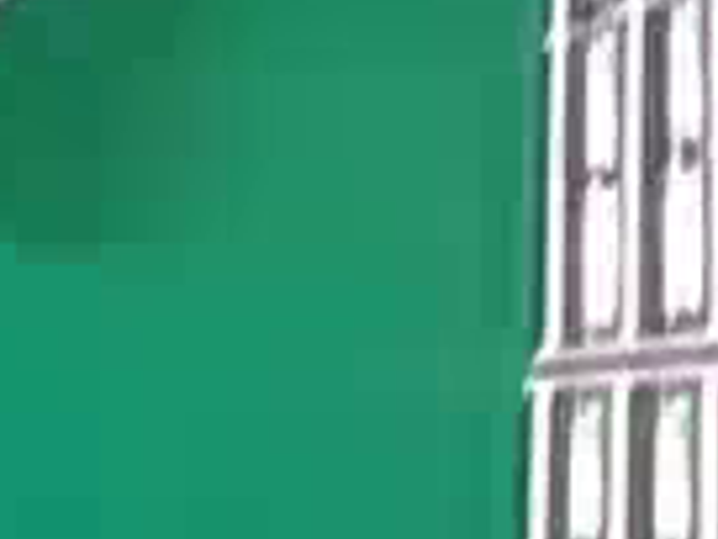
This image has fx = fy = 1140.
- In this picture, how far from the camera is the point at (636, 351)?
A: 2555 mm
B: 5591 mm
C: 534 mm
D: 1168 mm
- C
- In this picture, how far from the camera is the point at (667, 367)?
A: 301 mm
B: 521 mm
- B
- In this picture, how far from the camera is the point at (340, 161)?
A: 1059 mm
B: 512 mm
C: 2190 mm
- B
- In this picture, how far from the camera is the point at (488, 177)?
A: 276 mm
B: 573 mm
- B
